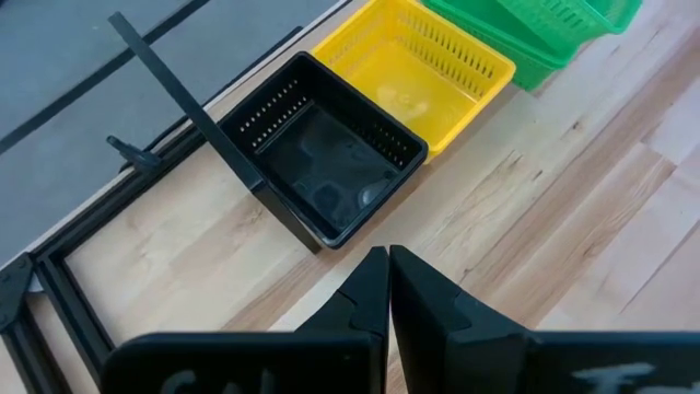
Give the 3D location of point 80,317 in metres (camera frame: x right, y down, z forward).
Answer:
(-0.286, 0.123, 0.367)

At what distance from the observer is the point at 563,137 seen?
0.395 metres

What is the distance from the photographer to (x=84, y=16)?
1.796 metres

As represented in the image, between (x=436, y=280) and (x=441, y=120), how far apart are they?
1.133 feet

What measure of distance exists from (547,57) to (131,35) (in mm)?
374

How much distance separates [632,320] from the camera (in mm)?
326

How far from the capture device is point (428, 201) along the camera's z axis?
38.7 centimetres

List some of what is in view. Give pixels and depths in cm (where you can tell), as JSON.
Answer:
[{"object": "tilted green basket", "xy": [546, 22]}, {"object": "black basket", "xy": [323, 164], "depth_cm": 38.2}]

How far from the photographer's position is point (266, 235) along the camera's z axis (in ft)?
1.287

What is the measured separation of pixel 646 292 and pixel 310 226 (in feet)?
1.061

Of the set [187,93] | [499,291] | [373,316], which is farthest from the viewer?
[499,291]

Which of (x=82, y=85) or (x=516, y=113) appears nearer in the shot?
(x=516, y=113)

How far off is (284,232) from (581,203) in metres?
0.317

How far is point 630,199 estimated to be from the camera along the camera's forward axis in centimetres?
36.3

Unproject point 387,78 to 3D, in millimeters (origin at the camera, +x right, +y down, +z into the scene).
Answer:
(41, -145, 418)

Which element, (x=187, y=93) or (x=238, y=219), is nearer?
(x=187, y=93)

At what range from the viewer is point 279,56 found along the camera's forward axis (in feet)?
1.508

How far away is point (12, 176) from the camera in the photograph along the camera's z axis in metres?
1.506
